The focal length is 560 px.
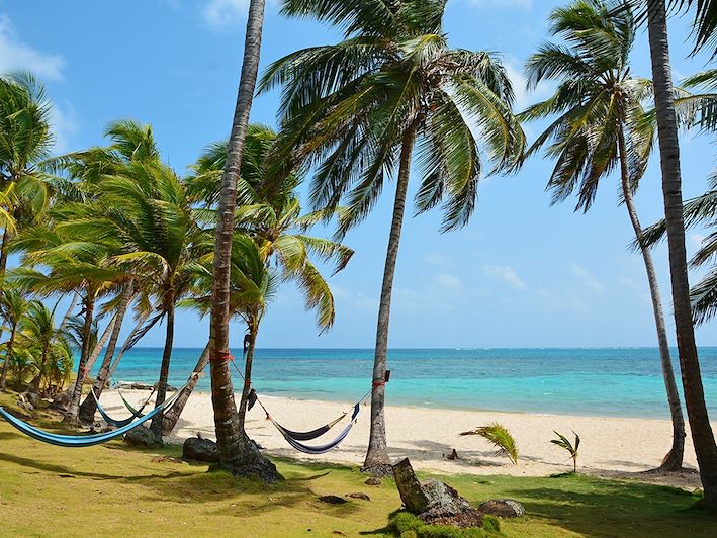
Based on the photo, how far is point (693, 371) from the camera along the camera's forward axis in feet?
18.7

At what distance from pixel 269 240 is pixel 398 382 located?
3076cm

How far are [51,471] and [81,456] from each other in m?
1.11

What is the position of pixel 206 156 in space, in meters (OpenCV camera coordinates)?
(-3.60, -2.68, 13.14)

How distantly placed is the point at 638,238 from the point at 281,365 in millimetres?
60677

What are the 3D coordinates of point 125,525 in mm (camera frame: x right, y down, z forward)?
(-1680, 1850, 3991)

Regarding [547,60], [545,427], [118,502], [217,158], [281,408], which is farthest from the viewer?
[281,408]

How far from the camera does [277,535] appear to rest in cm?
407

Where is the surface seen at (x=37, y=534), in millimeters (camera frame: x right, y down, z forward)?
(-2057, 1703, 3537)

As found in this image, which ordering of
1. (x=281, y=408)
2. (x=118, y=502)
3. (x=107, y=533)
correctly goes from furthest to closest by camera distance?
1. (x=281, y=408)
2. (x=118, y=502)
3. (x=107, y=533)

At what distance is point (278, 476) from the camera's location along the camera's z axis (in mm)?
6462

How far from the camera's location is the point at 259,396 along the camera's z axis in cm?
2669

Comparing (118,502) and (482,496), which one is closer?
(118,502)

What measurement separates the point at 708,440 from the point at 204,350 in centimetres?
827

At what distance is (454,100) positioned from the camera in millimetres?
7598

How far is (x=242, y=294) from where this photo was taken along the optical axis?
7.56m

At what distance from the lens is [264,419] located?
16485 millimetres

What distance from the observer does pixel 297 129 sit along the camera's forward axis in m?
7.62

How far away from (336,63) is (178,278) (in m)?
4.10

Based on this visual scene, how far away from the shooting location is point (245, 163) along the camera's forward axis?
11.4m

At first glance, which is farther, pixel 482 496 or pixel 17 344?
pixel 17 344

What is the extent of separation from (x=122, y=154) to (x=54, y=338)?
16.7ft

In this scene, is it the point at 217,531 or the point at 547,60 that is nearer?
the point at 217,531
